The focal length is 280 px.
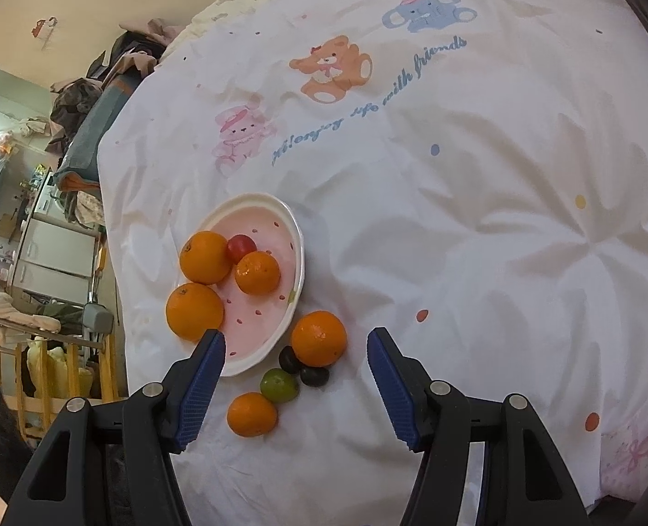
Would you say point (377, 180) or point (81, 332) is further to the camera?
point (81, 332)

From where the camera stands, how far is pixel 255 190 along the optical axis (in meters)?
0.315

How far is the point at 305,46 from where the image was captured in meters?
0.335

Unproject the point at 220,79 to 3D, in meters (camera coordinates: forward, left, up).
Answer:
(0.435, 0.191, 0.357)

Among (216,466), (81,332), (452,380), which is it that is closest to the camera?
(452,380)

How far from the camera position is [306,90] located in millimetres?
310

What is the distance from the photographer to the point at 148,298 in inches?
14.12

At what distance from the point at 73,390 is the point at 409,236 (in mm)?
1763

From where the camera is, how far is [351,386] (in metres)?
0.196

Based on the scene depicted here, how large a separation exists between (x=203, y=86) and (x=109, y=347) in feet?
4.612

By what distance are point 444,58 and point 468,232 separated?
0.180 metres

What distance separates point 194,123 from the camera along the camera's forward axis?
0.430 meters

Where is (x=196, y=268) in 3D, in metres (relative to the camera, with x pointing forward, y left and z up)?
(0.278, 0.135, -0.005)

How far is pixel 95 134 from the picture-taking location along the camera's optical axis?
0.471 m

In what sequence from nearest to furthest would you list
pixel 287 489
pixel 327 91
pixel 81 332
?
1. pixel 287 489
2. pixel 327 91
3. pixel 81 332

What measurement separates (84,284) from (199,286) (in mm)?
2520

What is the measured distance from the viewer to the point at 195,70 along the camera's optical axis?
1.654 feet

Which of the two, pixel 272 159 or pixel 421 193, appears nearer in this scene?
pixel 421 193

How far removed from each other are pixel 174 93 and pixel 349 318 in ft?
2.162

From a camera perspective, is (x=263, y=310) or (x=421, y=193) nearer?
(x=421, y=193)

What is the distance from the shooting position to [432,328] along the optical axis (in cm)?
17.8

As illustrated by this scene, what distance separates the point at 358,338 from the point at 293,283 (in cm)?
8.0

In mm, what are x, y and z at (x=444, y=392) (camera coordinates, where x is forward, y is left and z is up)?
(75, -38, -39)
